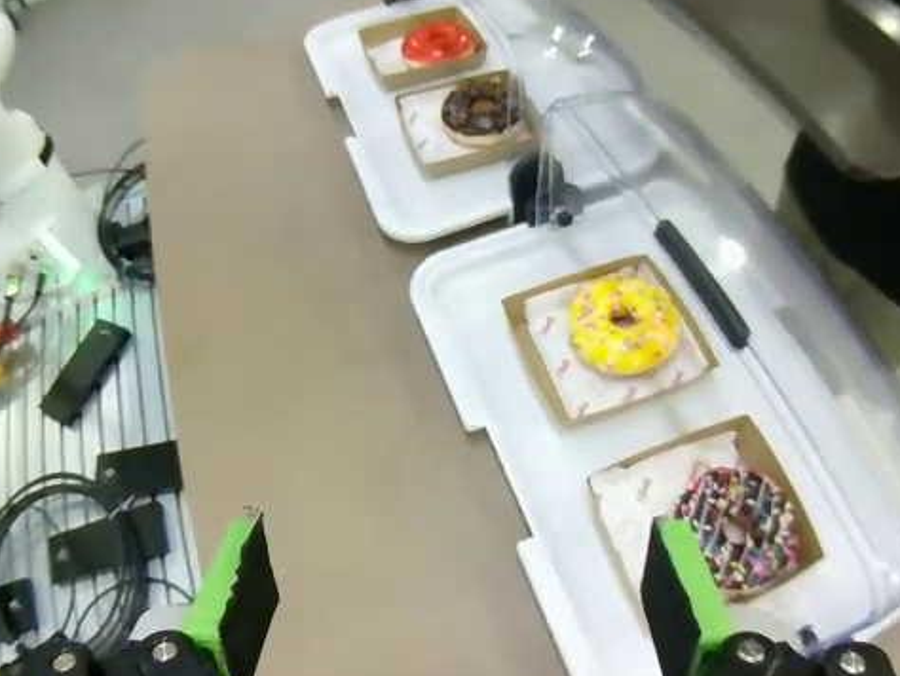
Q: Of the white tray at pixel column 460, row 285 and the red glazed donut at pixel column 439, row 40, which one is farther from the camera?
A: Looking at the red glazed donut at pixel column 439, row 40 and the white tray at pixel column 460, row 285, the one further back is the red glazed donut.
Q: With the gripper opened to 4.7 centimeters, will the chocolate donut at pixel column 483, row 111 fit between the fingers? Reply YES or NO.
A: NO
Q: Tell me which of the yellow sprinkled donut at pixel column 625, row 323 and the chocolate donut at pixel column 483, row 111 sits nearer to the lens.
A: Of the yellow sprinkled donut at pixel column 625, row 323 and the chocolate donut at pixel column 483, row 111, the lower depth value goes to the yellow sprinkled donut.
